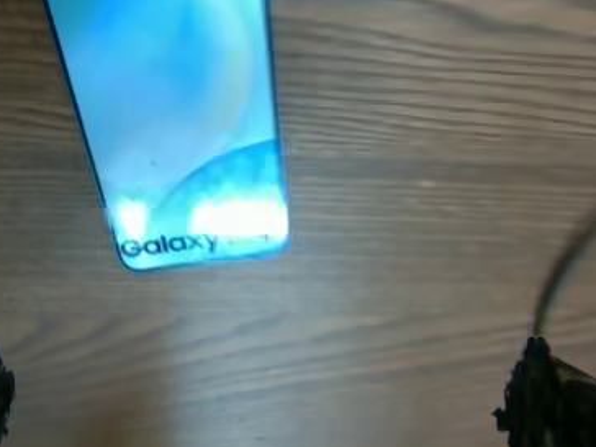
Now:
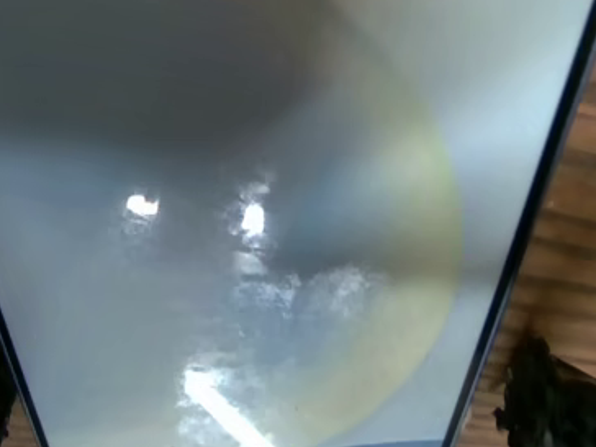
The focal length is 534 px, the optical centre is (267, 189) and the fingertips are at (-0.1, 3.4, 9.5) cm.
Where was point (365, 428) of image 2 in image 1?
[238, 136]
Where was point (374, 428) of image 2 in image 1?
[242, 136]
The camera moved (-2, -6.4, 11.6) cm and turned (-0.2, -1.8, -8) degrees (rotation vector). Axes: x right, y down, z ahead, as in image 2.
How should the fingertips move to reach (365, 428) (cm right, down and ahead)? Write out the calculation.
In image 1: (238, 136)
Lens distortion: small
Without the rotation = (238, 136) rotated by (0.2, 1.8, 8) degrees = (263, 132)
Parallax in y = 132 - 428 = -296 px
Pixels from centre = 132 - 189 = -57 px
Depth = (focal length · move down - pixels from centre · move ahead) / parallax = (534 · (-6.4) - (-57) · 11.6) / (-296) = (-3417.6 - (-661.2)) / (-296) = -2756.4 / (-296) = 9.3 cm
Right of the camera = (x - centre x) · depth / focal length = (365 - 267) · 9.3 / 534 = 1.7 cm
Down from the camera = (y - centre y) · depth / focal length = (428 - 189) · 9.3 / 534 = 4.2 cm
From the fingertips = (right, down, depth) - fingertips = (1.7, 4.2, 9.3) - (-0.1, 3.4, 9.5) = (1.8, 0.8, -0.2) cm
Would closing now pinch that exact spot? yes
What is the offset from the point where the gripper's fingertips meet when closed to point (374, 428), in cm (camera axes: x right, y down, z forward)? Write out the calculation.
In image 1: (242, 136)
Lens distortion: small
Without the rotation = (242, 136) rotated by (0.2, 1.8, 8) degrees = (266, 132)
Parallax in y = 132 - 428 = -296 px
Pixels from centre = 132 - 189 = -57 px
Depth = (focal length · move down - pixels from centre · move ahead) / parallax = (534 · (-6.4) - (-57) · 11.6) / (-296) = (-3417.6 - (-661.2)) / (-296) = -2756.4 / (-296) = 9.3 cm
Right of the camera = (x - centre x) · depth / focal length = (374 - 267) · 9.3 / 534 = 1.9 cm
Down from the camera = (y - centre y) · depth / focal length = (428 - 189) · 9.3 / 534 = 4.2 cm
From the fingertips = (right, down, depth) - fingertips = (1.9, 4.2, 9.3) - (-0.1, 3.4, 9.5) = (2.0, 0.8, -0.2) cm
Would closing now pinch that exact spot? yes
